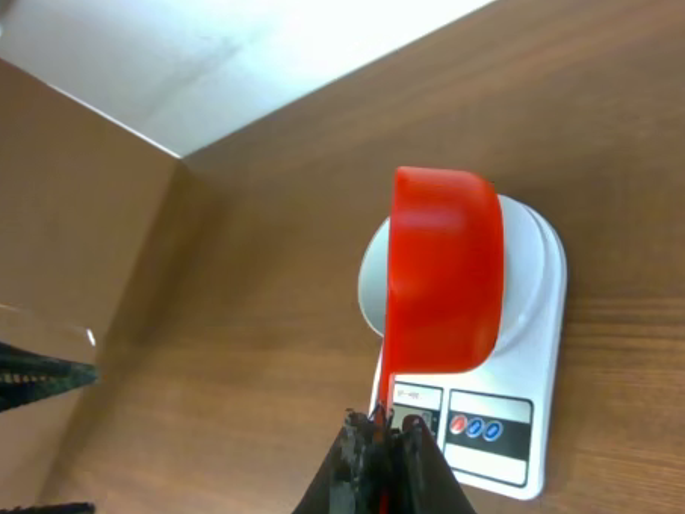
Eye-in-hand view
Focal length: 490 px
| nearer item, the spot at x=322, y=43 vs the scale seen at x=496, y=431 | The scale seen at x=496, y=431 |
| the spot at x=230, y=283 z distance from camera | 28.2 inches |
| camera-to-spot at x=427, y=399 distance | 14.7 inches |
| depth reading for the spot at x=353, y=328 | 19.6 inches |
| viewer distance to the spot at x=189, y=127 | 39.5 inches |
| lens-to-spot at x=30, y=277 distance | 36.0 inches |
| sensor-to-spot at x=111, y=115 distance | 40.6 inches |
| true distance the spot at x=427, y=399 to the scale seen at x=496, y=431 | 2.5 inches |
